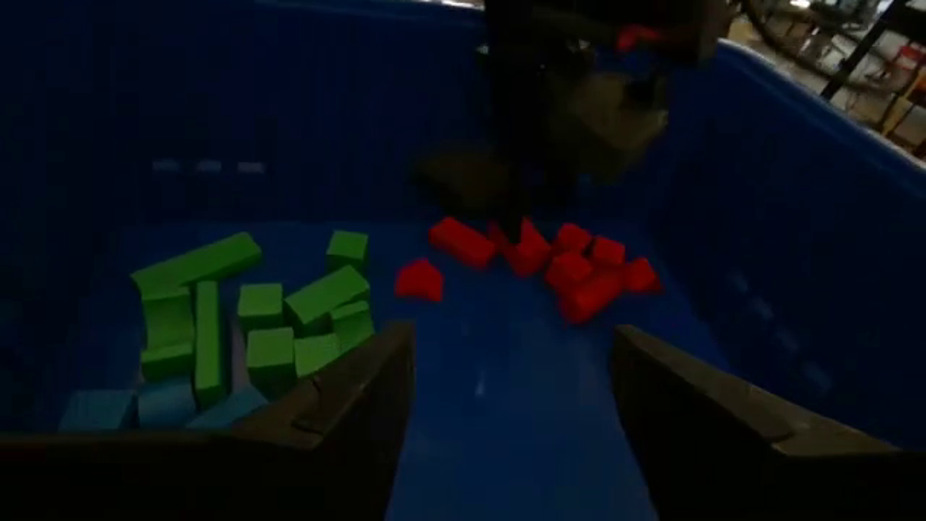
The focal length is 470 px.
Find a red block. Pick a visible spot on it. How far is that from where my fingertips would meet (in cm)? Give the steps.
Where the fingertips would meet: pixel (504, 340), depth ≈ 10.9 cm
Red block: pixel (455, 238), depth ≈ 44.4 cm
Forward = object depth - fingertip depth = 44.4 - 10.9 = 33.5 cm
Right of the fingertips ≈ -1.4 cm
Down from the fingertips ≈ -4.0 cm
Total distance = sqrt(forward^2 + right^2 + down^2) = sqrt(33.5^2 + (-1.4)^2 + (-4.0)^2) = 33.8 cm
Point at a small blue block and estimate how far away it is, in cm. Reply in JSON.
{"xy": [102, 410], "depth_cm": 26.6}
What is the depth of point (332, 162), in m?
0.407
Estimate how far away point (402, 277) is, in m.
0.408
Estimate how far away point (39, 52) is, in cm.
29.0
